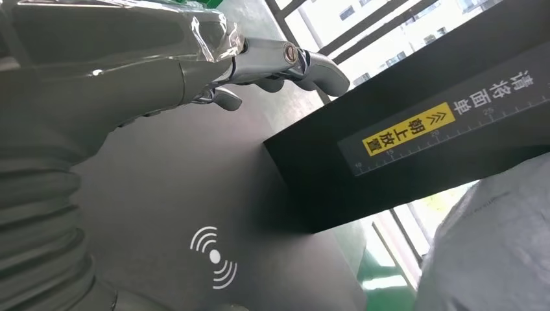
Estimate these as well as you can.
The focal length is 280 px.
Point (91,230) sits seven inches from the camera.
